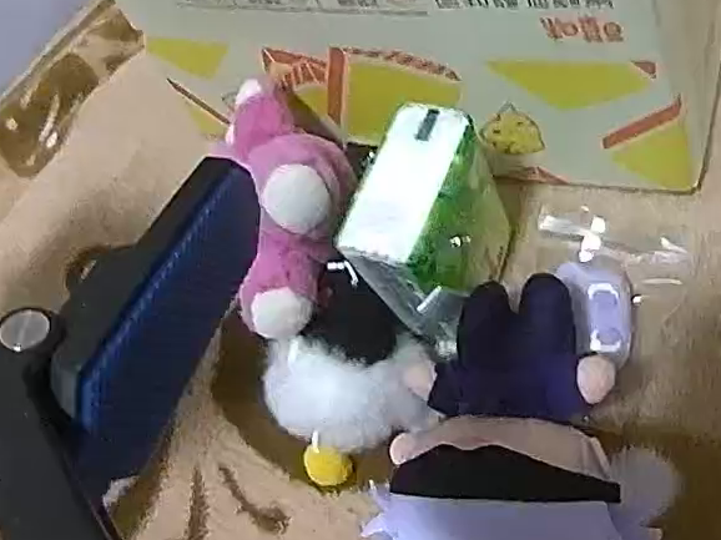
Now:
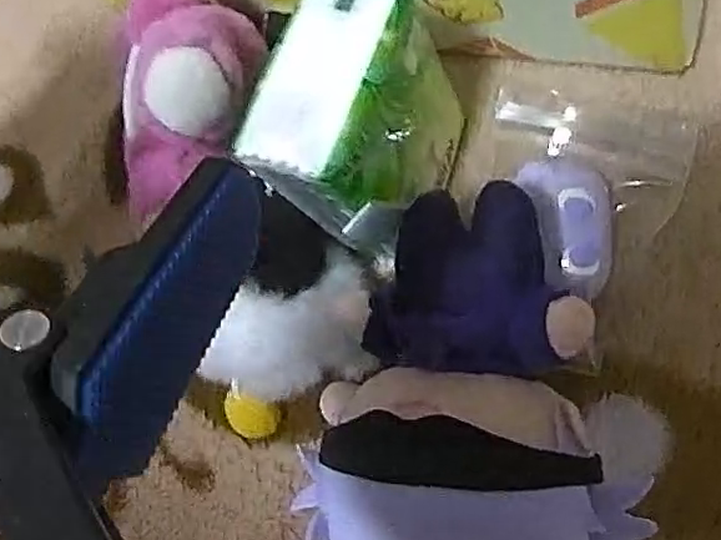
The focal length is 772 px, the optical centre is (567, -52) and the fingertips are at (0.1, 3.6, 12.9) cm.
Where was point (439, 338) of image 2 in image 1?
[491, 391]
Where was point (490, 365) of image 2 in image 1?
[532, 413]
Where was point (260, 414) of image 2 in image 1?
[335, 464]
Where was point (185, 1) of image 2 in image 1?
[283, 131]
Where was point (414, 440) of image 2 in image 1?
[471, 466]
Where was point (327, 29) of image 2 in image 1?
[408, 154]
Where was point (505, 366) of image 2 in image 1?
[545, 414]
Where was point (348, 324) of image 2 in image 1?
[417, 387]
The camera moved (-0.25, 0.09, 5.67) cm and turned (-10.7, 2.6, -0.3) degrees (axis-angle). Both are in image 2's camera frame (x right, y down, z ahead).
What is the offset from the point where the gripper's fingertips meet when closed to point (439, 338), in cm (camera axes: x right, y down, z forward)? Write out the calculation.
Same point in image 1: (491, 391)
Lens distortion: too large to triangulate
Depth by eye ≈ 15.2 cm
Right of the camera ≈ -2.8 cm
Down from the camera ≈ 8.6 cm
Offset = (right, down, depth) − fingertips = (-2.8, 8.6, 15.2) − (0.1, 3.6, 12.9) = (-2.9, 5.0, 2.3) cm
Would closing now pinch that exact spot? no
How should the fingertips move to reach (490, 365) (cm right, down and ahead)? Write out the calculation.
Same point in image 1: (532, 413)
Lens distortion: too large to triangulate
Depth by eye ≈ 15.0 cm
Right of the camera ≈ -1.7 cm
Down from the camera ≈ 9.1 cm
Offset = (right, down, depth) − fingertips = (-1.7, 9.1, 15.0) − (0.1, 3.6, 12.9) = (-1.8, 5.5, 2.1) cm
Would closing now pinch that exact spot? no
